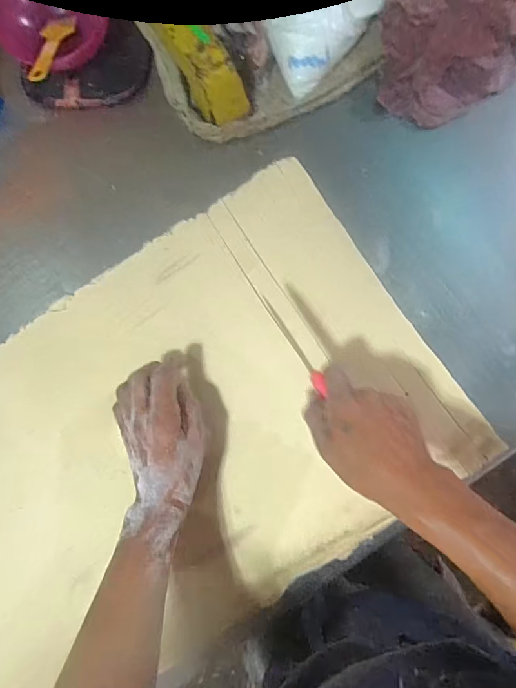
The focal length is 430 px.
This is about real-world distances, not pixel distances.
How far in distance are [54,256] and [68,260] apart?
0.019m

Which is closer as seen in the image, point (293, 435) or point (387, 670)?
point (387, 670)

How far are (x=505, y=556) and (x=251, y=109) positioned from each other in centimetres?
51.6

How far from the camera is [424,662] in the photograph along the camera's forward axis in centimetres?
33.8

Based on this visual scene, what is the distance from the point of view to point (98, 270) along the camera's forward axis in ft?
1.677

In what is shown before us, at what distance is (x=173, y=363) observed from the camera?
432 millimetres

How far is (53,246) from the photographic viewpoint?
20.56 inches

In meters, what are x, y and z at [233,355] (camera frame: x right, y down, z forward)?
(-0.028, 0.013, 0.497)

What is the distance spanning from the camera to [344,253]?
1.643 ft

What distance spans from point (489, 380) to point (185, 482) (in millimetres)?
345

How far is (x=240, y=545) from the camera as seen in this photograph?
0.475 m

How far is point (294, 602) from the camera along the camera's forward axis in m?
0.469

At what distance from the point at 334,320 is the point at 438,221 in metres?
0.180

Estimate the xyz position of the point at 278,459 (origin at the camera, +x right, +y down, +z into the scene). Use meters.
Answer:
(0.024, 0.131, 0.488)

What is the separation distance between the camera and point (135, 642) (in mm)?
326

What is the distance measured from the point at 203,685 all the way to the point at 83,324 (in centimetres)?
39.5

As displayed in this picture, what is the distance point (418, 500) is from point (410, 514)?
0.039 feet

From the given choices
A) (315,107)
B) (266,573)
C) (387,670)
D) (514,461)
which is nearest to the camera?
(387,670)

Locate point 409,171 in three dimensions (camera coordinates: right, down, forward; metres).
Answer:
(0.186, -0.212, 0.530)

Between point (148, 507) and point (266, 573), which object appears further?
point (266, 573)

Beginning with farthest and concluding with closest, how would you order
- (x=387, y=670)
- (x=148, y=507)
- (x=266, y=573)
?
1. (x=266, y=573)
2. (x=148, y=507)
3. (x=387, y=670)

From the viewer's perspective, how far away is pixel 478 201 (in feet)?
1.715
